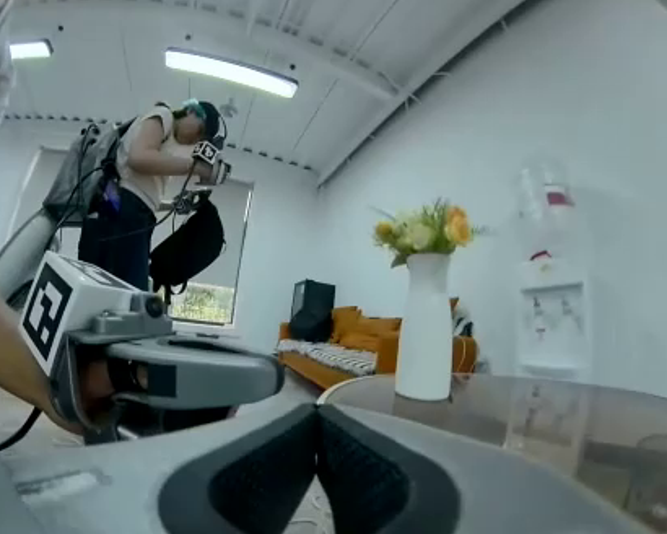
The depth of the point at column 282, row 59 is 1.94 m.
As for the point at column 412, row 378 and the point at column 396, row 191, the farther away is the point at column 396, row 191.
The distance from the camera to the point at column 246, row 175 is 3.38 m.
